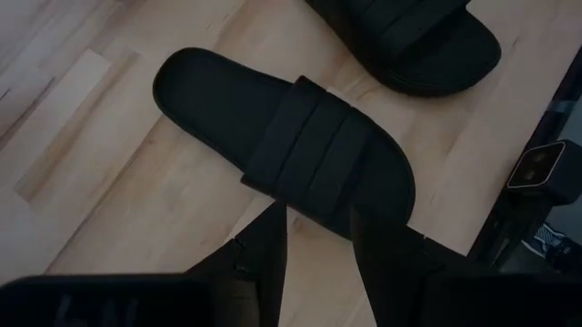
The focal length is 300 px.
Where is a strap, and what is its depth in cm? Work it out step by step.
Pixel: (304, 95)
Opposite edges: (254, 187), (311, 82)
Apparent size = sqrt((311 - 254)**2 + (187 - 82)**2) = 119 px
Real size ~ 10.3 cm
Depth = focal length * real size / apparent size = 300 * 10.3 / 119 = 26.0 cm
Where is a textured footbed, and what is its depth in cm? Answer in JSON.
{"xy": [219, 98], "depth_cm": 28.8}
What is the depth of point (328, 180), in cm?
23.8
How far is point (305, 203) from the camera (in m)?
0.241
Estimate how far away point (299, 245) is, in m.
0.285
